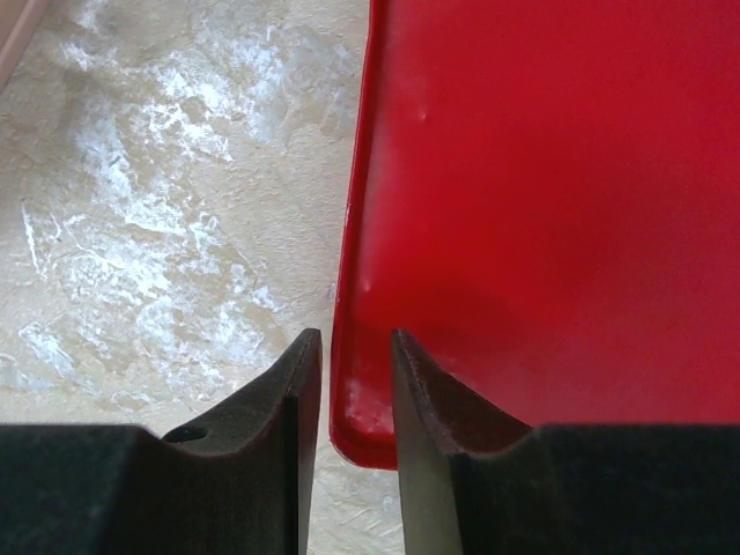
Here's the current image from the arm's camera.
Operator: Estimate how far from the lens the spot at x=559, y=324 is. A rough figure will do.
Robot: 7 in
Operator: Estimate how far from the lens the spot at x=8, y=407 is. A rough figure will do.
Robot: 7 in
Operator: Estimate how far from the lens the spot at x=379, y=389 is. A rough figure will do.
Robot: 7 in
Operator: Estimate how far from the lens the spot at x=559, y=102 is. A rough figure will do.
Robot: 6 in
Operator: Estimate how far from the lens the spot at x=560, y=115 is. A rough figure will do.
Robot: 6 in
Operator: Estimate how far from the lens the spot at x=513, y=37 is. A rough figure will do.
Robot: 6 in
